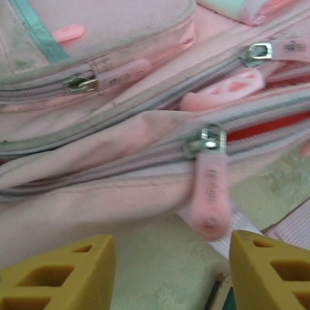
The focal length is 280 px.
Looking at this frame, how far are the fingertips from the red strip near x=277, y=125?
I estimate 6.3 cm.
